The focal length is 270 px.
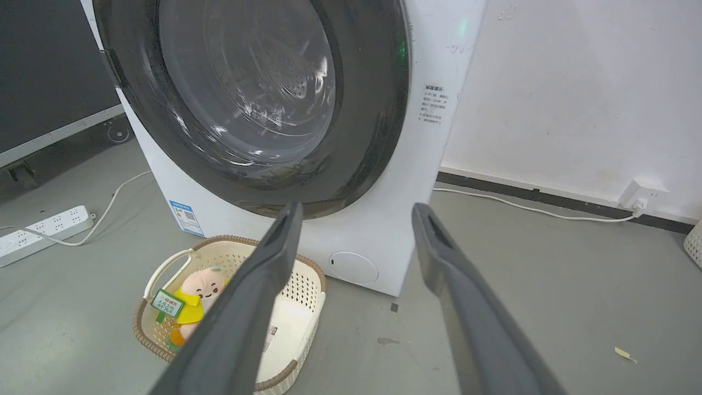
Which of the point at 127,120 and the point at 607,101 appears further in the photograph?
the point at 127,120

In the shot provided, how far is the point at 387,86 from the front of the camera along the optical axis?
301 mm

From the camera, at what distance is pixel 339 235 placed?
54.3 centimetres

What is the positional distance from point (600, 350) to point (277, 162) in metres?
0.791

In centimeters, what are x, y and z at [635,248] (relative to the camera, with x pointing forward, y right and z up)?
(77.5, 88.0, -16.6)

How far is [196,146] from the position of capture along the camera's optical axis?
48.4 cm

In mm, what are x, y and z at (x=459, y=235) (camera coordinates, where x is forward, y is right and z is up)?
(811, 337, -122)

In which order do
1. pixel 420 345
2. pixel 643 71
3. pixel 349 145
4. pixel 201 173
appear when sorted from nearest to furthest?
1. pixel 349 145
2. pixel 201 173
3. pixel 420 345
4. pixel 643 71

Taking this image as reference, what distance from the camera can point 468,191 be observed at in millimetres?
966

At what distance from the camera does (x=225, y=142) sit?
50.1cm

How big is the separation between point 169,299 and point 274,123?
0.364m

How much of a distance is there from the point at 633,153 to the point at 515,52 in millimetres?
471

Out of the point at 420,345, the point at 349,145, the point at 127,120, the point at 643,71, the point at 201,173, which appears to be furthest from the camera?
the point at 127,120

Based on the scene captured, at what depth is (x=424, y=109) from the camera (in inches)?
13.51

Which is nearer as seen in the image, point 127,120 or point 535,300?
point 535,300

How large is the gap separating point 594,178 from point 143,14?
46.76 inches

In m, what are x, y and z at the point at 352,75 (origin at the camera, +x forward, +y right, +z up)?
(0.316, 0.005, 0.141)

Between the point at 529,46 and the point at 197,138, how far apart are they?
82.9 cm

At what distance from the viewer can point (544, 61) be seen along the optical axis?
69.4cm

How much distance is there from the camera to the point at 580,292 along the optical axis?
66.4cm

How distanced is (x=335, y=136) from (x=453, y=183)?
740 mm

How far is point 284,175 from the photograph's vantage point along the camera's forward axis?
0.448 metres

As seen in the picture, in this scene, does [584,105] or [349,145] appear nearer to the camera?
[349,145]
